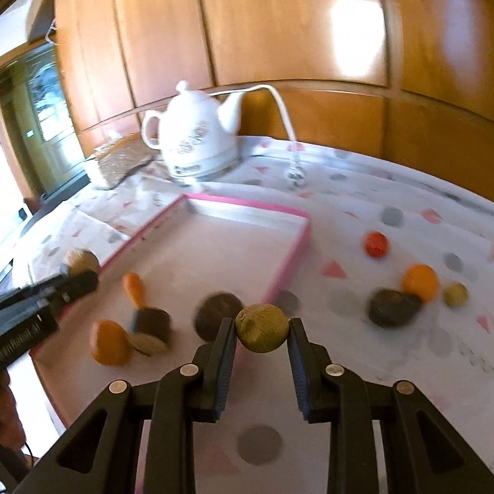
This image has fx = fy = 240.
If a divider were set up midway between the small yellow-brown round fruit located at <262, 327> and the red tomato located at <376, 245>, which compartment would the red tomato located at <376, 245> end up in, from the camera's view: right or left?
right
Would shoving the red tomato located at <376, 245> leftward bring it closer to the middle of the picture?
yes
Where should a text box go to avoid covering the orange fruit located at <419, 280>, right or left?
left
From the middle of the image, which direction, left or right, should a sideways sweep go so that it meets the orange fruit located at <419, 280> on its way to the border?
right
